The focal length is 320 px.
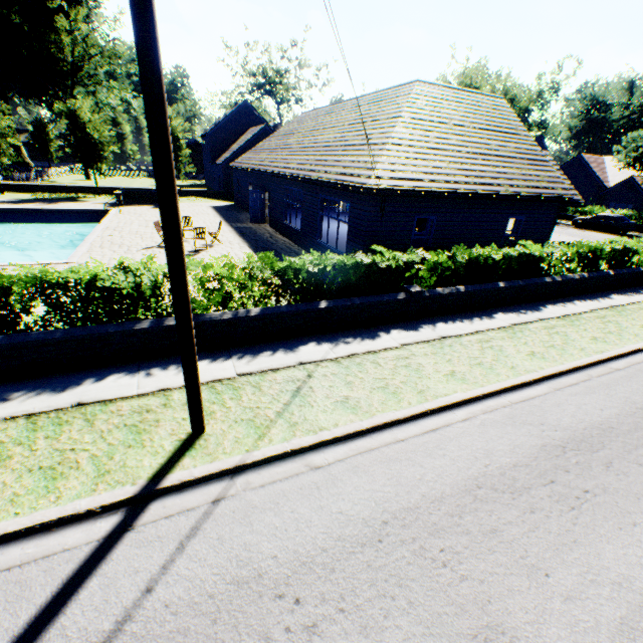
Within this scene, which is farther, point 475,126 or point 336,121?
point 336,121

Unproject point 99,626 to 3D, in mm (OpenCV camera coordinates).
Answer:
(-2063, 2840, 2994)

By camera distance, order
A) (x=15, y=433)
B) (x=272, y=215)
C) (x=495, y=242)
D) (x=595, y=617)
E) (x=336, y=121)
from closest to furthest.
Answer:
(x=595, y=617)
(x=15, y=433)
(x=495, y=242)
(x=336, y=121)
(x=272, y=215)

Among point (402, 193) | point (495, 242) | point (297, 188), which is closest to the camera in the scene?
point (402, 193)

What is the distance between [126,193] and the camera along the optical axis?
2803cm

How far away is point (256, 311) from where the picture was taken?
7535mm

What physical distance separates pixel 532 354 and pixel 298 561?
7.33 meters

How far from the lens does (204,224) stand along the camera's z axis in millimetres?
21219

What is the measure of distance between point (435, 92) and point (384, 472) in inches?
660

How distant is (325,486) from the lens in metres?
4.46

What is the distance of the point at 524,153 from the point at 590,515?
15967mm

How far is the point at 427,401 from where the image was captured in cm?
609

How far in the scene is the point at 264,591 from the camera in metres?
3.32

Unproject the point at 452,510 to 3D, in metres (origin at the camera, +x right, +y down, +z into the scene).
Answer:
(1.73, 2.50, 4.25)

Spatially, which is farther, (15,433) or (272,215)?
(272,215)

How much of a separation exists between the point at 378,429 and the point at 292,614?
285cm

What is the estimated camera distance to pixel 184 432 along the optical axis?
5020 mm

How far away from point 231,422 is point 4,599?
9.45ft

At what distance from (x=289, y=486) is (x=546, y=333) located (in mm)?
8587

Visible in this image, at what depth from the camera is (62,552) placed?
353cm

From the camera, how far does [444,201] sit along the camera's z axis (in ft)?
39.5

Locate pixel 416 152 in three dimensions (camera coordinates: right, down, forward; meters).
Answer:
(3.56, -6.36, 12.07)

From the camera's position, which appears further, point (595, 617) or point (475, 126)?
point (475, 126)
